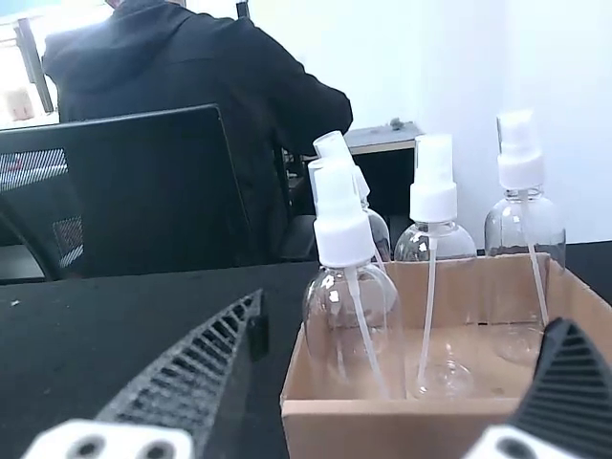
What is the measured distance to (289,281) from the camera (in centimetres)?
37.3

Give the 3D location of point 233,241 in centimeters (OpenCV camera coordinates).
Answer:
(-10.7, 2.5, 69.7)

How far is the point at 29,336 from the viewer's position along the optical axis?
357mm

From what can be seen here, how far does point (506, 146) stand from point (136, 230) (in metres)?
0.586

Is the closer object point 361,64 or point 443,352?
point 443,352

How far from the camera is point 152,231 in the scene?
69.0cm

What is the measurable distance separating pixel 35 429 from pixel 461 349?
260 mm

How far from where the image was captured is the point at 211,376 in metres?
0.093

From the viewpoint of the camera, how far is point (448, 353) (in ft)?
0.901

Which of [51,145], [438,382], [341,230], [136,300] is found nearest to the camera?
[341,230]

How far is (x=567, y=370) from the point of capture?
0.289ft

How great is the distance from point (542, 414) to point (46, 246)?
0.784 m

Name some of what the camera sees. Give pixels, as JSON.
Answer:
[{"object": "box", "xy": [430, 406]}]

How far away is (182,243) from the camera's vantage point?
69.9 cm

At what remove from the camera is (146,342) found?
320 mm

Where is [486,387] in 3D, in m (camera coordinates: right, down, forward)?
(0.105, 0.091, 0.247)

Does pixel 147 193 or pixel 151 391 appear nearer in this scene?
pixel 151 391

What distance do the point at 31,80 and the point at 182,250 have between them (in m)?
2.087
